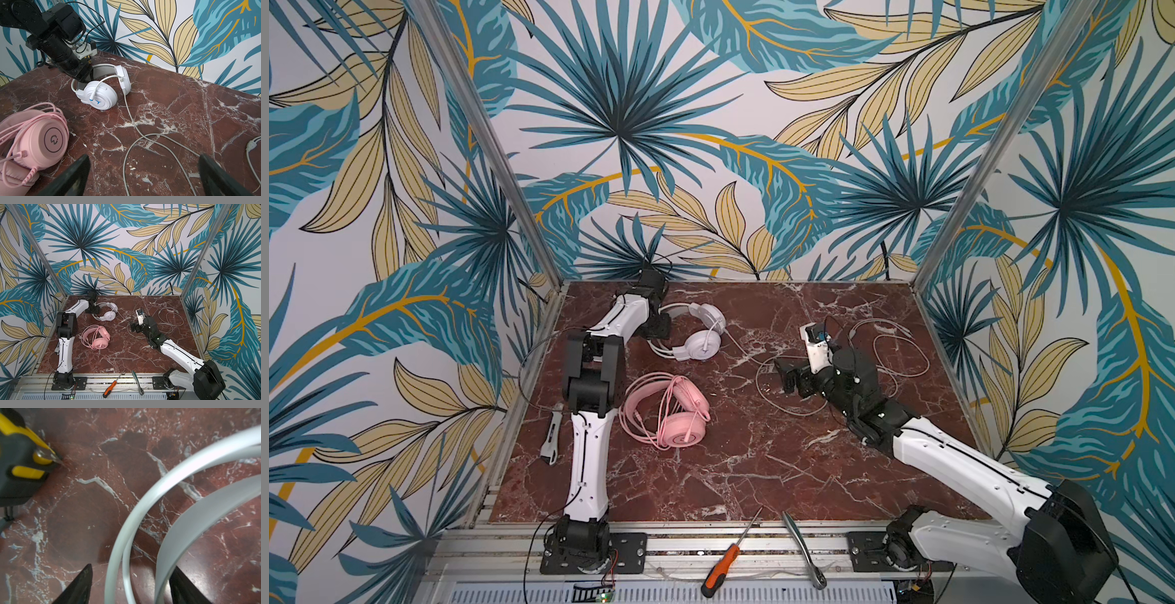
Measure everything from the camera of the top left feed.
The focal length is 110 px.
How far is the pink over-ear headset located at x=40, y=141 from my fingertips? Use millimeters. Return JSON.
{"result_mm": 240}
